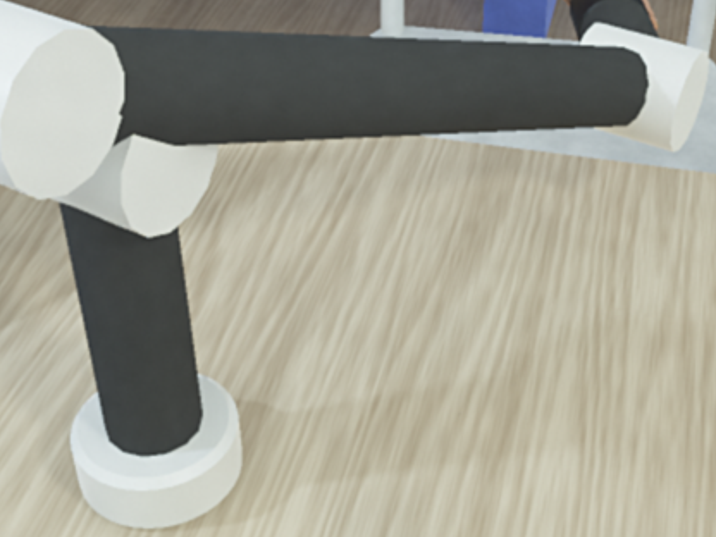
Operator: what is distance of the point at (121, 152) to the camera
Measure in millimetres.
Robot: 471 millimetres
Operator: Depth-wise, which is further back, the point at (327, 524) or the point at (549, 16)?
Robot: The point at (549, 16)
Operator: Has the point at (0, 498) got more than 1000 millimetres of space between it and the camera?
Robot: Nope
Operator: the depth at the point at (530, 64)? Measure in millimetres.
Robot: 625 millimetres
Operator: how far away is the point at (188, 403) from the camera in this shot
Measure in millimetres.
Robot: 591 millimetres
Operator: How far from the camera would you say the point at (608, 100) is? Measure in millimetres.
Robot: 673 millimetres
